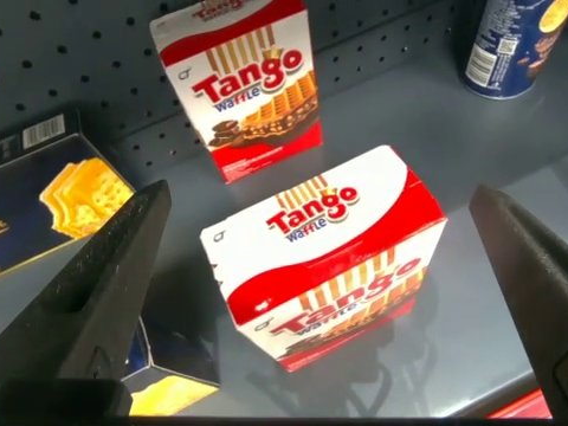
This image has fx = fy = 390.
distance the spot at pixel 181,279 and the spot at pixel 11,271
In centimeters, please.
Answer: 16.4
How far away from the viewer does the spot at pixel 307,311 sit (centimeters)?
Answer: 17.1
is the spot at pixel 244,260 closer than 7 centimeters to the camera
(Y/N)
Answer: N
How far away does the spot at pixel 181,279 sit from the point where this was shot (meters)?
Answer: 0.321
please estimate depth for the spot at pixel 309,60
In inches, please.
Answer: 11.2
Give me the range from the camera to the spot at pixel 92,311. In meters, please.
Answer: 0.077
